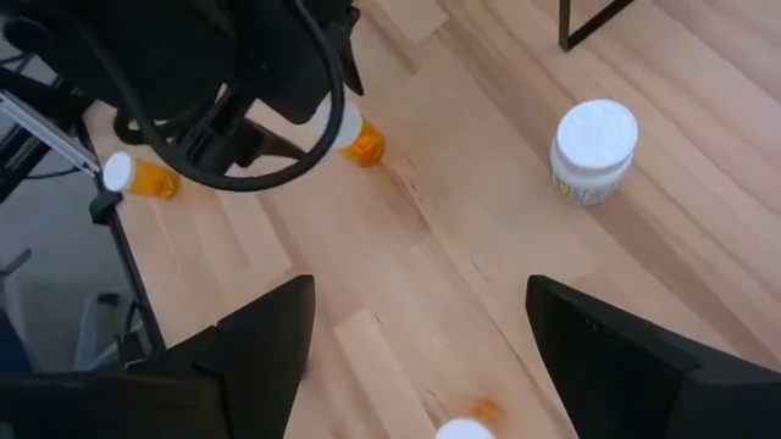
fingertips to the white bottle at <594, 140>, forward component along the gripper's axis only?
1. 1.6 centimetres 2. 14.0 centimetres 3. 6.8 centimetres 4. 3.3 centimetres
2
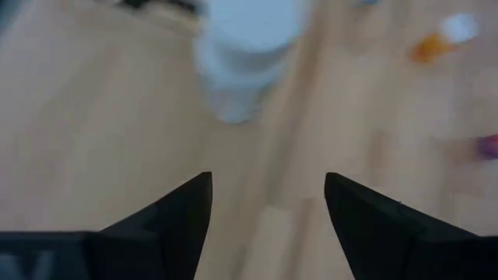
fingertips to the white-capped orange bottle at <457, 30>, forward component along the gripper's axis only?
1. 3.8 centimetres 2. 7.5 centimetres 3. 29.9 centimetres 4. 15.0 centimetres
3
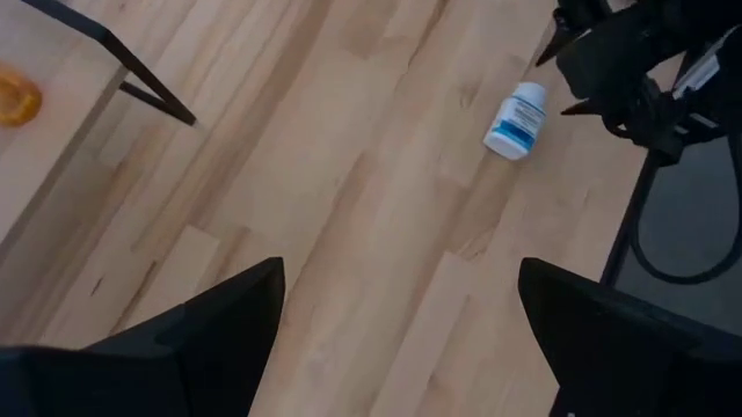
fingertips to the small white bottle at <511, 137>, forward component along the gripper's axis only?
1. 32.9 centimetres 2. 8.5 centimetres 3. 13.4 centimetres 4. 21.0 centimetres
1
